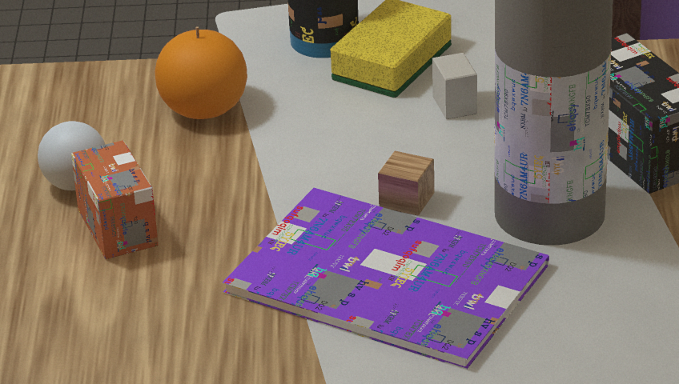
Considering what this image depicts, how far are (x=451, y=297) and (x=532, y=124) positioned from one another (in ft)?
0.474

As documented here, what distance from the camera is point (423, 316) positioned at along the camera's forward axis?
1.725m

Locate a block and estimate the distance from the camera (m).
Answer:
(455, 86), 1.946 m

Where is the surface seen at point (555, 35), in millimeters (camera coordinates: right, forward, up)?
(159, 1701, 115)

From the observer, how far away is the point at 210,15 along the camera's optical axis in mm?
3865

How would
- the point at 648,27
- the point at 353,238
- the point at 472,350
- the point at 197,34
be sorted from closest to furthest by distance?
the point at 472,350 → the point at 353,238 → the point at 197,34 → the point at 648,27

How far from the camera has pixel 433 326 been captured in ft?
5.628

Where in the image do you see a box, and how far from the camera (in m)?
[643,115], 1.831 m

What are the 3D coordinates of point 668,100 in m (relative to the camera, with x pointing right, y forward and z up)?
(0.263, 1.845, 0.073)

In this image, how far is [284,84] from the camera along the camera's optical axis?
2.019 metres

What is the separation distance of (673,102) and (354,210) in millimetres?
269

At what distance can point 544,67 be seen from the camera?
1718mm

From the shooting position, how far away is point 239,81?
6.399 feet

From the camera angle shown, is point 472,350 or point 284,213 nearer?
point 472,350

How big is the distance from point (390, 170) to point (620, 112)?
19.3 cm

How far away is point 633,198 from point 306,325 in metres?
0.302

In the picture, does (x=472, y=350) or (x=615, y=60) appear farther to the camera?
(x=615, y=60)

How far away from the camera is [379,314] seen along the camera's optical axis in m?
1.730

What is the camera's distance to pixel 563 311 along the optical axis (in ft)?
5.710
